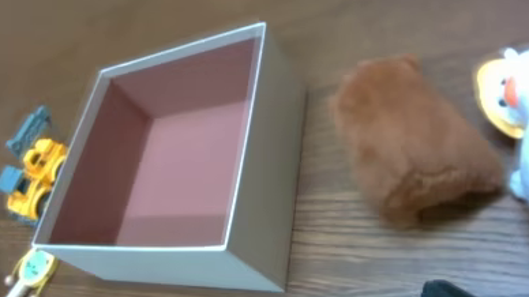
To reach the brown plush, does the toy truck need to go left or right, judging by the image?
right
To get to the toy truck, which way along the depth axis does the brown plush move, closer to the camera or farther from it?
farther
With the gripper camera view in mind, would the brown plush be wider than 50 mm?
yes
